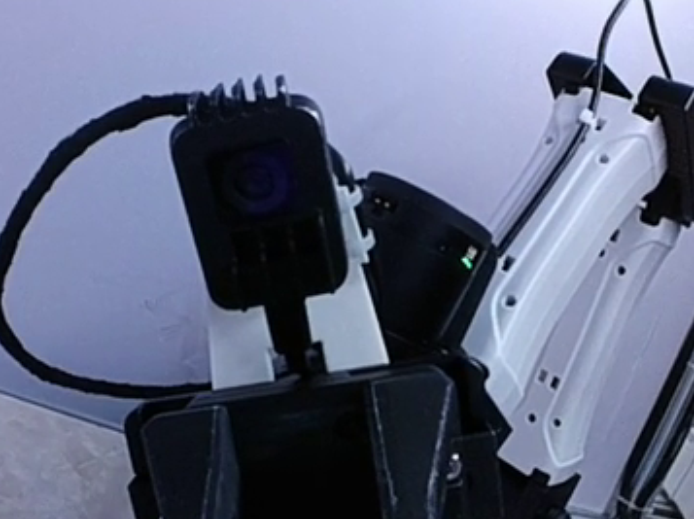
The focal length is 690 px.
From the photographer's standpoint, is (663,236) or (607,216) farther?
(663,236)

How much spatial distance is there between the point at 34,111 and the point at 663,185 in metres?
0.559

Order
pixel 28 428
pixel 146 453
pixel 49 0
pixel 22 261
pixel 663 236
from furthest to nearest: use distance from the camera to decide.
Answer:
pixel 22 261 > pixel 49 0 > pixel 28 428 > pixel 663 236 > pixel 146 453

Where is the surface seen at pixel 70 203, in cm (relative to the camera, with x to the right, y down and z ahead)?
(-27.2, -5.9, 64.3)

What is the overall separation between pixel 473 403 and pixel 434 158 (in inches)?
18.95

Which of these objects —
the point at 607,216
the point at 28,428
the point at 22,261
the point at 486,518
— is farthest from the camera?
the point at 22,261

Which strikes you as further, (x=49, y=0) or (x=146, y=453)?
(x=49, y=0)

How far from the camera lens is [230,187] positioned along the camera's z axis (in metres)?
0.155

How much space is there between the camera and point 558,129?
0.390 metres

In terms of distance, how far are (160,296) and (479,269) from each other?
0.469m

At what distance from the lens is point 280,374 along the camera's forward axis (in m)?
0.188

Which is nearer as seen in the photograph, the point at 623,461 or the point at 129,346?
the point at 129,346

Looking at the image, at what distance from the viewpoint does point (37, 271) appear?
656 millimetres

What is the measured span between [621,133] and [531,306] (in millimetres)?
121

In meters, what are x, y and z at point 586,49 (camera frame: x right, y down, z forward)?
(0.234, -0.207, 0.626)

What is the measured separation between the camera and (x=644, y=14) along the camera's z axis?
61.8 cm

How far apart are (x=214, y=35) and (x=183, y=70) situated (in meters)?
0.044

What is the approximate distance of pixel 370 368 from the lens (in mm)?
188

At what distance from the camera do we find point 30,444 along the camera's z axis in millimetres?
533

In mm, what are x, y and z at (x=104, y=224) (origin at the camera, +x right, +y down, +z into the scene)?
(-238, -37, 648)

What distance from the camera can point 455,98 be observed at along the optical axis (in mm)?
633

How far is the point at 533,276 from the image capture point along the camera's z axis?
33.3cm

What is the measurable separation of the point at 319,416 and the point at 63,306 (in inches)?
22.55
